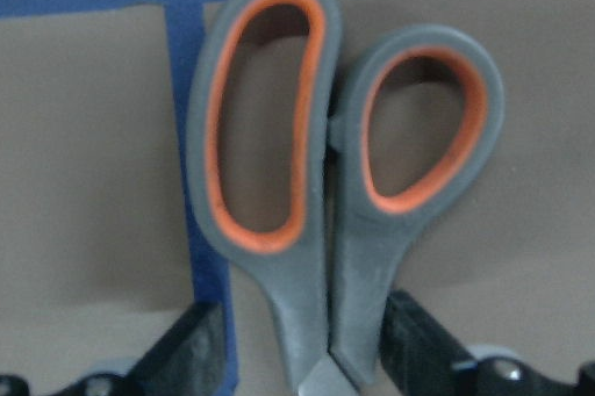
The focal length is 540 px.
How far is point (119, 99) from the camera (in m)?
0.14
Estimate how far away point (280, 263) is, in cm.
13.1
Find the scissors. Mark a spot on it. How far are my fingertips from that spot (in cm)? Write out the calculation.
Where the fingertips would meet: pixel (297, 317), depth ≈ 16.0 cm
Scissors: pixel (328, 330), depth ≈ 13.6 cm
Ahead = object depth - fingertip depth = 13.6 - 16.0 = -2.4 cm
Right of the fingertips ≈ 0.6 cm
Down from the fingertips ≈ -0.5 cm
Distance = sqrt(ahead^2 + right^2 + down^2) = sqrt((-2.4)^2 + 0.6^2 + (-0.5)^2) = 2.5 cm
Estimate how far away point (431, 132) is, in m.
0.15
